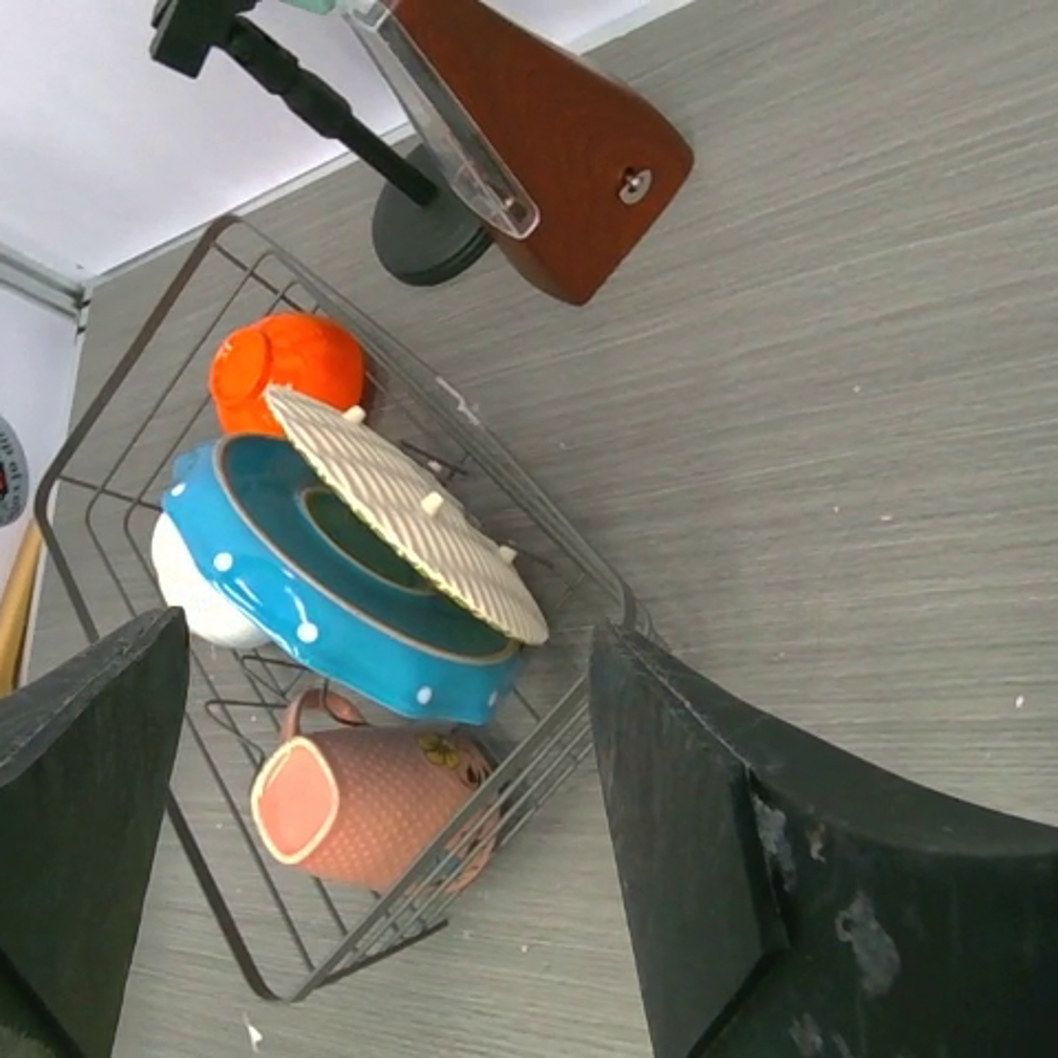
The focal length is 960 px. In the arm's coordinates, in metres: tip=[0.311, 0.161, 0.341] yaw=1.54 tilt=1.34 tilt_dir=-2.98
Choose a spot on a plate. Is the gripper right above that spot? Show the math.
Plate: pixel (364, 468)
Spot straight below the gripper: (906, 811)
Gap right in the picture ≈ -0.144 m
Gap up in the picture ≈ 0.134 m
Picture right, in the arm's axes = (cos(yaw), sin(yaw)) = (cos(1.54), sin(1.54)) = (0.031, 1.000)
Picture up, in the arm's axes = (-sin(yaw), cos(yaw)) = (-1.000, 0.031)
Move = gap right × picture right + gap up × picture up = -0.144 × (0.031, 1.000) + 0.134 × (-1.000, 0.031) = (-0.138, -0.140) m
New position = tip + move = (0.311, 0.161) + (-0.138, -0.140) = (0.173, 0.021) m
Length of the move = √((-0.138)² + (-0.140)²) = 0.197 m
Lined up (within 0.02 m)? 0.197 ≥ 0.02, so no
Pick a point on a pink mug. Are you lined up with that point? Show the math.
Pink mug: pixel (358, 787)
Spot straight below the gripper: (906, 811)
Gap right in the picture ≈ -0.189 m
Gap up in the picture ≈ 0.013 m
Picture right, in the arm's axes = (cos(yaw), sin(yaw)) = (cos(1.54), sin(1.54)) = (0.031, 1.000)
Picture up, in the arm's axes = (-sin(yaw), cos(yaw)) = (-1.000, 0.031)
Move = gap right × picture right + gap up × picture up = -0.189 × (0.031, 1.000) + 0.013 × (-1.000, 0.031) = (-0.019, -0.189) m
New position = tip + move = (0.311, 0.161) + (-0.019, -0.189) = (0.292, -0.028) m
Length of the move = √((-0.019)² + (-0.189)²) = 0.190 m
Lined up (within 0.02 m)? 0.190 ≥ 0.02, so no
